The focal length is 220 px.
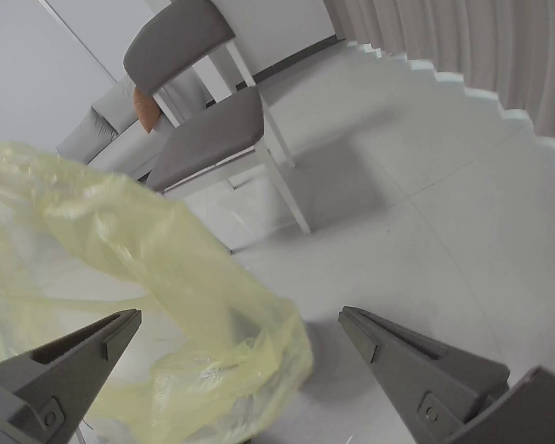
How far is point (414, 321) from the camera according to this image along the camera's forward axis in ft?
1.668

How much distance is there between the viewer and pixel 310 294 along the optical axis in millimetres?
662

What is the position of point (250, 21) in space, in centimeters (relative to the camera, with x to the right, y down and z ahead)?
(-15.9, -176.6, 144.4)

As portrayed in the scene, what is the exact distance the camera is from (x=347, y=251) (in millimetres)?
691

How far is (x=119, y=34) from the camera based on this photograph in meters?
1.175

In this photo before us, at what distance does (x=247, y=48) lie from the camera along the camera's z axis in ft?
5.328

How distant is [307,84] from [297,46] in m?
0.708

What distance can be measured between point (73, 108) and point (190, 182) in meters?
2.325

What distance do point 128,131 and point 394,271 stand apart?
1.969 m

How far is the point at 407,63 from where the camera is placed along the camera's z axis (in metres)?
1.117

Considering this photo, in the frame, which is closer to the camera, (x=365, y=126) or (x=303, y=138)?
(x=365, y=126)

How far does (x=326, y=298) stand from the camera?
639 mm

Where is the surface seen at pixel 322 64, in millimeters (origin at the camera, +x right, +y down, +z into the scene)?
(430, -1301, 1565)

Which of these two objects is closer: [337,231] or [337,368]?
[337,368]

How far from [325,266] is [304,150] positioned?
600mm

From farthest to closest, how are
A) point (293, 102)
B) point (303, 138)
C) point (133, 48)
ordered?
point (293, 102) > point (303, 138) > point (133, 48)

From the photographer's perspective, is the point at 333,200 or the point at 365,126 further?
the point at 365,126

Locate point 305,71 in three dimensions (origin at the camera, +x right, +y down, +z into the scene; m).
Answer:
(0.284, -1.252, 1.594)

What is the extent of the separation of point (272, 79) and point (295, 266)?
184.4 cm

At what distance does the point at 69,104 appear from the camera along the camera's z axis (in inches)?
54.51

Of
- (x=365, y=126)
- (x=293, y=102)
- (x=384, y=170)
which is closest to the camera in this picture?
(x=384, y=170)

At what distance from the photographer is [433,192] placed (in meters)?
0.665

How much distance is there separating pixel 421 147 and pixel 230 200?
88.2 centimetres
